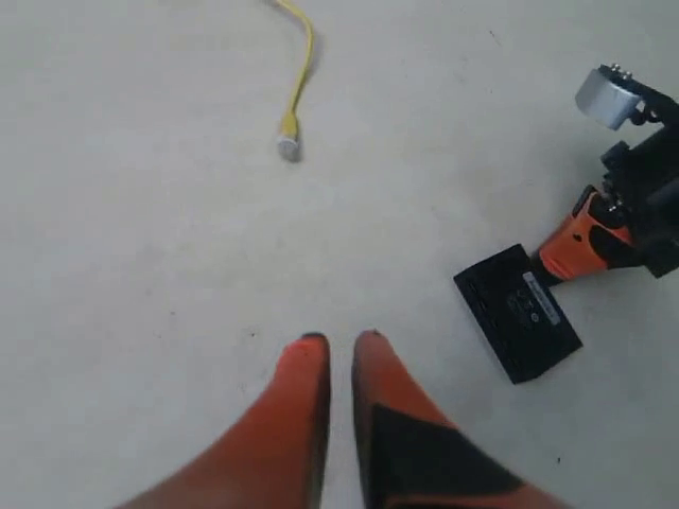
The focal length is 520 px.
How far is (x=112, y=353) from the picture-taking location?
0.275 meters

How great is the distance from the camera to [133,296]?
0.951 feet

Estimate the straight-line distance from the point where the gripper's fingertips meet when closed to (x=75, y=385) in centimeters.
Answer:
19.9

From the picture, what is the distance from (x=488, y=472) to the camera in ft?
0.220

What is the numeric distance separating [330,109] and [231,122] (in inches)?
3.19

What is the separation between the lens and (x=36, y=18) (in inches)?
13.33

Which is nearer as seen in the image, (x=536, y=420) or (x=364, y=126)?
(x=536, y=420)

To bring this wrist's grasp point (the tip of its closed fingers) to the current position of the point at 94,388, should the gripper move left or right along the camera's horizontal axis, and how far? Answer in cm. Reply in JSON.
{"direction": "left", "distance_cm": 12.4}

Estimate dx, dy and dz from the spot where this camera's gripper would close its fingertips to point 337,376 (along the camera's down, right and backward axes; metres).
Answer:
(0.057, -0.001, -0.197)

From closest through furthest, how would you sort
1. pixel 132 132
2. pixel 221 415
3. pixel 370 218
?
pixel 221 415 → pixel 132 132 → pixel 370 218

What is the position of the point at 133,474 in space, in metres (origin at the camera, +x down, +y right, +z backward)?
(0.119, -0.100, -0.257)

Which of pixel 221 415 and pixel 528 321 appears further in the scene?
pixel 528 321

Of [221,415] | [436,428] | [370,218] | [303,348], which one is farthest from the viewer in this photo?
[370,218]

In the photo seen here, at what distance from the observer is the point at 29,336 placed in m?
0.262

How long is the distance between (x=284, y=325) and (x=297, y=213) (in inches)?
3.07

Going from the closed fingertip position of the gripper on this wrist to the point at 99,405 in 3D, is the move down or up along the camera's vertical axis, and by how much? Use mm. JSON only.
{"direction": "down", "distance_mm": 55}

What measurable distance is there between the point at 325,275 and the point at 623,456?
246 mm

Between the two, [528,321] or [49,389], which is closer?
[49,389]

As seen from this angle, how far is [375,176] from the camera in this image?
15.47 inches

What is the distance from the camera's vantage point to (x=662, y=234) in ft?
1.041

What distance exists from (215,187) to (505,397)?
0.782ft

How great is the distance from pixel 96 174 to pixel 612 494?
0.391 metres

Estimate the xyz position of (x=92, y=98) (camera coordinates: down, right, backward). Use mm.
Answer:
(-83, -153, -330)

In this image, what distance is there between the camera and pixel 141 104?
34.2 centimetres

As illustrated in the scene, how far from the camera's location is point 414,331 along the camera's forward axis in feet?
1.147

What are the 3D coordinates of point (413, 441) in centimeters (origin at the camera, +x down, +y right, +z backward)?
(3.0, 1.1, -7.5)

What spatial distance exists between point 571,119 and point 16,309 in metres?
0.485
